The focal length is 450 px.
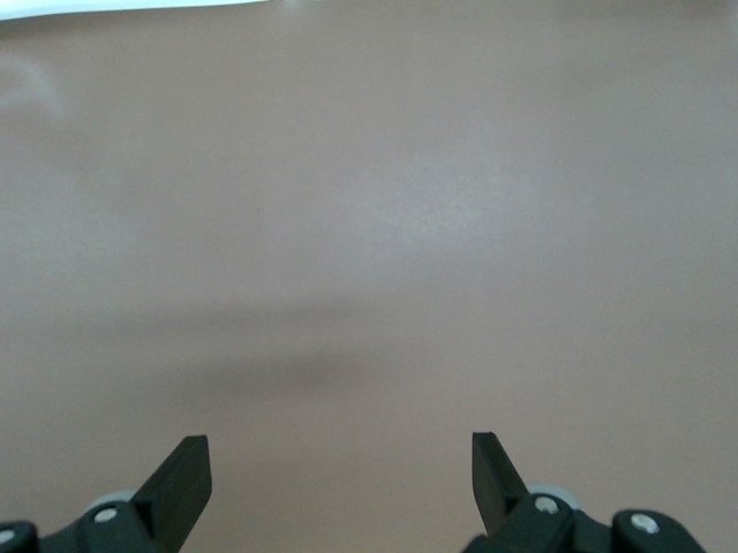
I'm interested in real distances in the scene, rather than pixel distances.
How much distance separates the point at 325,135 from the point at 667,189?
48.8 cm

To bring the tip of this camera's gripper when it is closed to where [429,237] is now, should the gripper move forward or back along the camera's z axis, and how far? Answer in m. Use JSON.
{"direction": "forward", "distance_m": 0.468}

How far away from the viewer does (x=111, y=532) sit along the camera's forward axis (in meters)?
0.098

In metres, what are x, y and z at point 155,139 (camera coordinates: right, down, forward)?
(-0.305, -0.195, 0.624)

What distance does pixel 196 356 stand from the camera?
0.642m

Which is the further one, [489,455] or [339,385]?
[339,385]

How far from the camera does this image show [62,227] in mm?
631

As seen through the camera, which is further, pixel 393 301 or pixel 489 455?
pixel 393 301

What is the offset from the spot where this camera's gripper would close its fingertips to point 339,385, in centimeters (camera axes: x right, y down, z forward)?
(-3.6, 9.5, 48.0)

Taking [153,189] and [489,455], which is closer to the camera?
[489,455]

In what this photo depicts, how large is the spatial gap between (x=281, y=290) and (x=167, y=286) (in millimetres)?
164

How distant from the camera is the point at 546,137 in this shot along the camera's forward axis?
0.623m

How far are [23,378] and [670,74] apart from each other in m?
1.020

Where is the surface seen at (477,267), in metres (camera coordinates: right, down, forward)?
(0.151, -0.015, 0.634)

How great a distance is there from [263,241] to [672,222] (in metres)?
0.582

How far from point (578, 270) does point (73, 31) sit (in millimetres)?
784

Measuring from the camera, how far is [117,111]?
62.1 centimetres

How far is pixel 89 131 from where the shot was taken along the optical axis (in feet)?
2.044

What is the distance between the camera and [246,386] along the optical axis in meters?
0.644

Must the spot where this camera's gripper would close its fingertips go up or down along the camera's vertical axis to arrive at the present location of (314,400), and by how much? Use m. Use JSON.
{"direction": "down", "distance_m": 0.117}

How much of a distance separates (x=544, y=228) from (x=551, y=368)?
201mm

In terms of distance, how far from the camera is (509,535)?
88 mm

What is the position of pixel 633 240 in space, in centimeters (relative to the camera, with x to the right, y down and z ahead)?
(37.3, -5.4, 63.1)

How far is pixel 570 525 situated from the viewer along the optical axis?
0.328 feet

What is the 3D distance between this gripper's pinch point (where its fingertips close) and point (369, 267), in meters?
0.476
